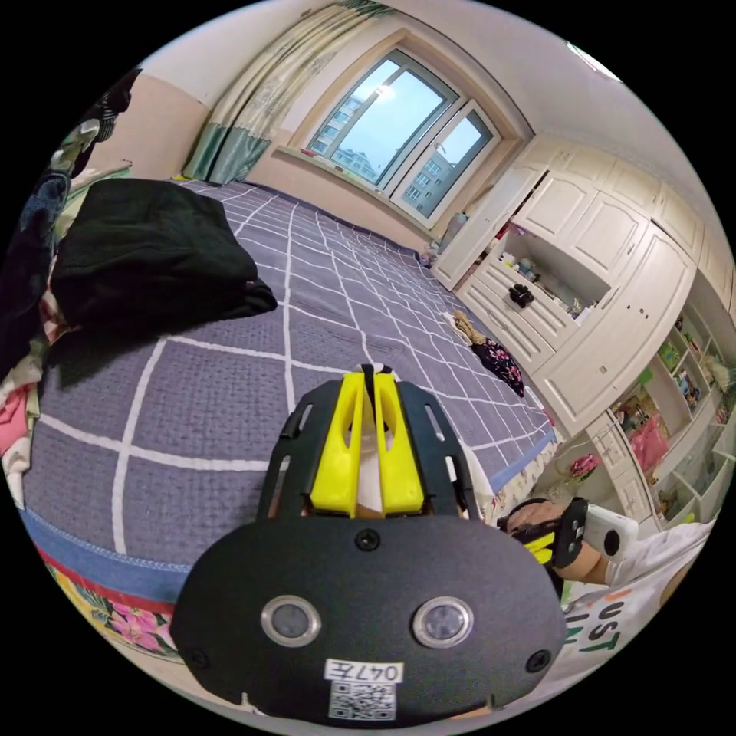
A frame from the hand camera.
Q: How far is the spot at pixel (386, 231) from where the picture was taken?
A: 155.0 centimeters.
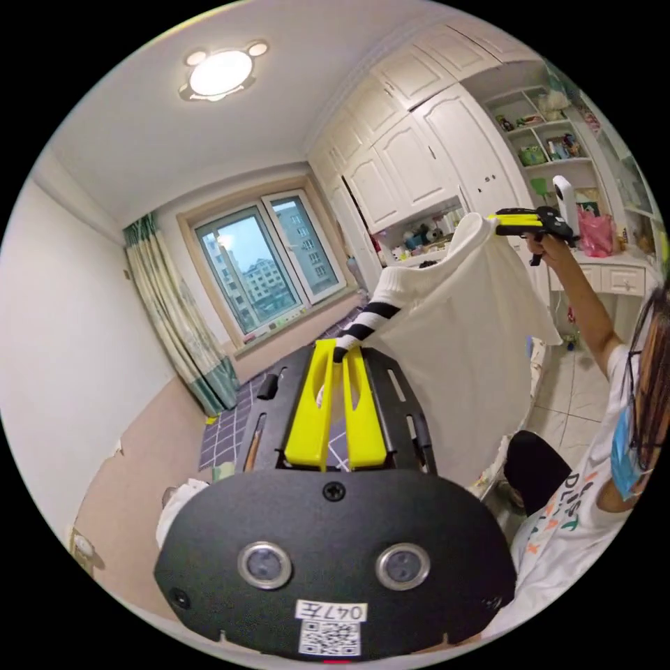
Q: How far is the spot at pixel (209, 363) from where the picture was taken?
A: 146.4 centimeters.
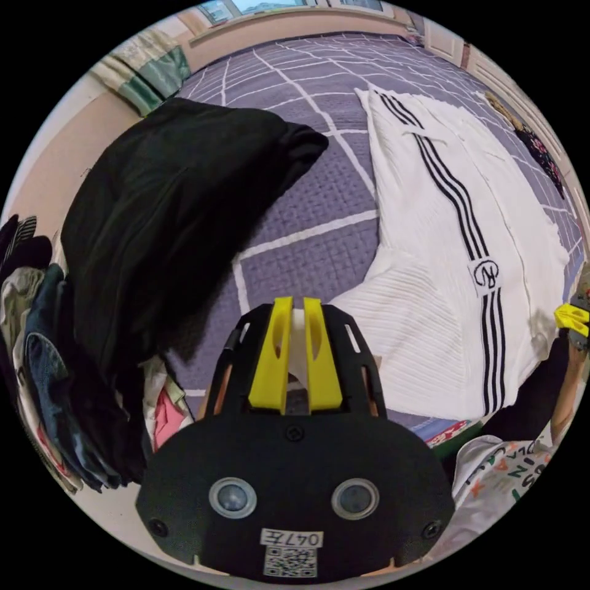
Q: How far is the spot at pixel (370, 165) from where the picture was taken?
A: 15.3 centimeters.
